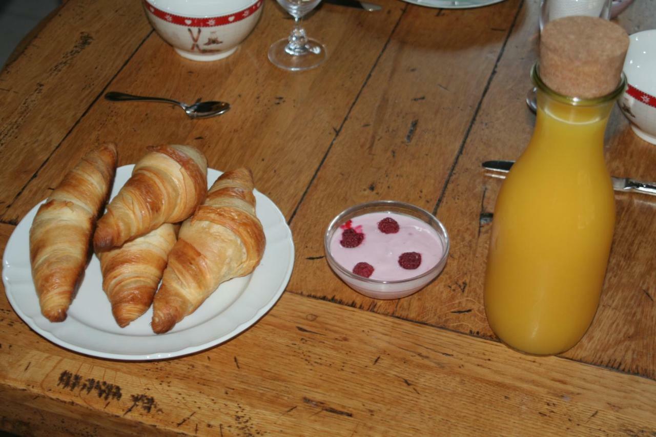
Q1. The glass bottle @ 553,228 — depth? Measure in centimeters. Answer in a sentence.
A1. The depth of the glass bottle @ 553,228 is 89.9 cm.

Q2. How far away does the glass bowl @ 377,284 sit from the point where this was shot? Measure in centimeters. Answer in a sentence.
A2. The distance between the lens and the glass bowl @ 377,284 is 100.3 cm.

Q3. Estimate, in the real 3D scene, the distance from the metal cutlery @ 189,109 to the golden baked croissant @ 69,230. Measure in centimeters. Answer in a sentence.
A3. The vector from the metal cutlery @ 189,109 to the golden baked croissant @ 69,230 has a length of 27.7 cm.

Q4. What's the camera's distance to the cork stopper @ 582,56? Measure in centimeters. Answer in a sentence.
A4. From the look of it, the cork stopper @ 582,56 is 80.9 cm from the camera.

